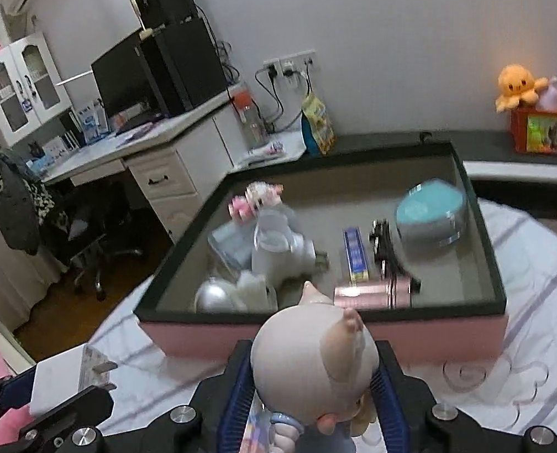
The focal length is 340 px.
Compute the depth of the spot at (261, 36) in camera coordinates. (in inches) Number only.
50.3
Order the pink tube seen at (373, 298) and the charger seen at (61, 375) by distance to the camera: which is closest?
charger
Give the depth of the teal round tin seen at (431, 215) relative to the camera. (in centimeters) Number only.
26.6
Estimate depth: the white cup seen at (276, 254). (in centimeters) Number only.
27.6
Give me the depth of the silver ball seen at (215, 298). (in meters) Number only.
0.260
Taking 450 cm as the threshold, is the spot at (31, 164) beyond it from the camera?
nope
